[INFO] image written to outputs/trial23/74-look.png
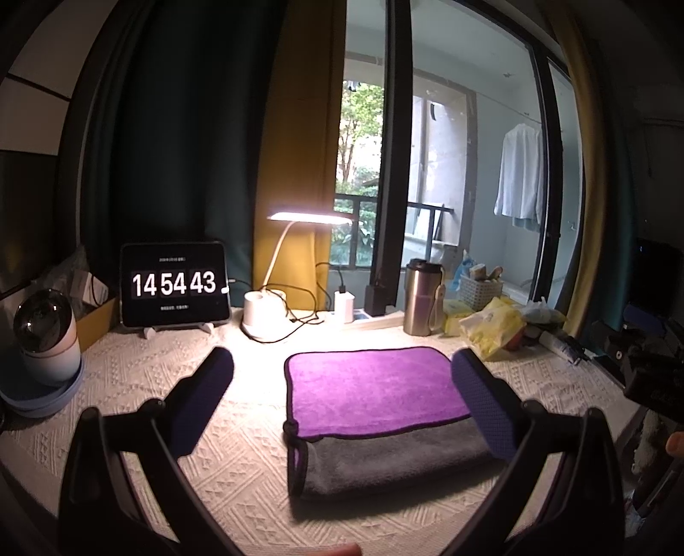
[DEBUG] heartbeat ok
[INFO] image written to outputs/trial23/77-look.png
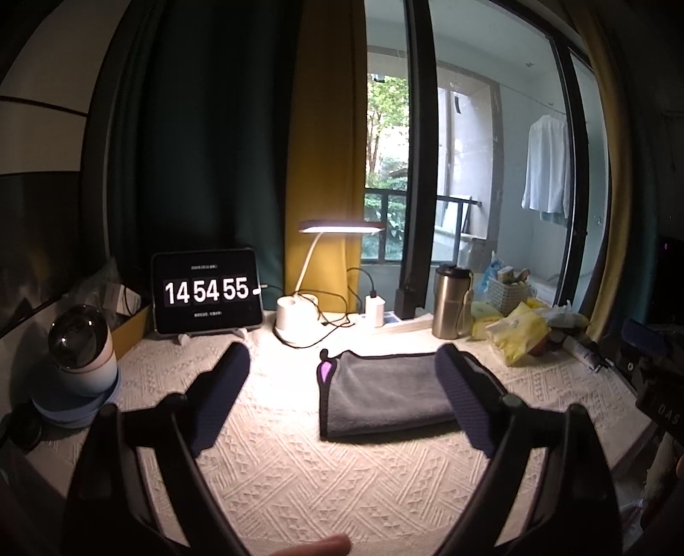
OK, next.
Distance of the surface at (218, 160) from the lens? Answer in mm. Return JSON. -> {"value_mm": 496}
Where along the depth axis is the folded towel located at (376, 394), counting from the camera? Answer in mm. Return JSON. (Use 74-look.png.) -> {"value_mm": 356}
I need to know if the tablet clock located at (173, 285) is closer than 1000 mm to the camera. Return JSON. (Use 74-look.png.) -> {"value": true}
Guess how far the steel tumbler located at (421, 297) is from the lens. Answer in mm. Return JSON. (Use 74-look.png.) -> {"value_mm": 542}
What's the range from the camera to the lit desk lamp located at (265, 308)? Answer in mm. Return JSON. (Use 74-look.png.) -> {"value_mm": 524}
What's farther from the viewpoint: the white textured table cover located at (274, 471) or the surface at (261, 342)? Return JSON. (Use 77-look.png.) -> {"value": "surface at (261, 342)"}
